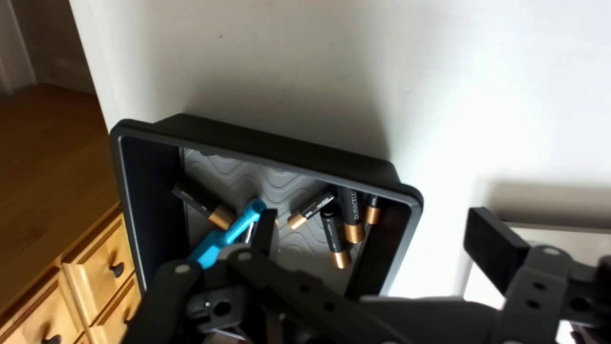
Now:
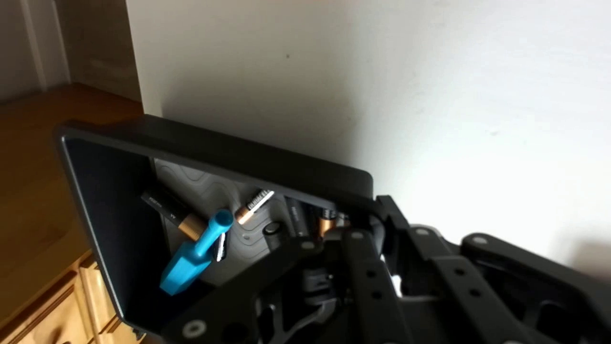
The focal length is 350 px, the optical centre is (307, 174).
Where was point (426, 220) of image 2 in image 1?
hidden
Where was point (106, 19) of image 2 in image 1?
[66, 16]
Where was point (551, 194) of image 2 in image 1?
[463, 142]
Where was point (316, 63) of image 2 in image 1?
[248, 40]
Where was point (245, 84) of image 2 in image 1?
[188, 64]
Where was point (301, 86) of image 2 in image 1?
[239, 62]
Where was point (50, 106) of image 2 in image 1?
[17, 109]
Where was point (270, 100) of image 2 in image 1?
[213, 77]
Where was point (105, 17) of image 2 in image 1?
[65, 14]
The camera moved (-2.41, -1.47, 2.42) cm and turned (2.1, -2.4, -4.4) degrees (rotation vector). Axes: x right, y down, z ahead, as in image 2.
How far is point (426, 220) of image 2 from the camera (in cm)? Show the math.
Match in image 1: hidden, so can't triangulate
Depth by eye ~ 21.1 cm
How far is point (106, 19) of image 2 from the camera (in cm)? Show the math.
Match in image 1: (66, 16)
Lens distortion: small
Corrected for the turn = (66, 16) rotated by (-2.1, 2.4, 4.4) degrees = (102, 18)
Parallax in x = 102 - 106 = -4 px, too small to triangulate
Depth by eye ~ 102.5 cm
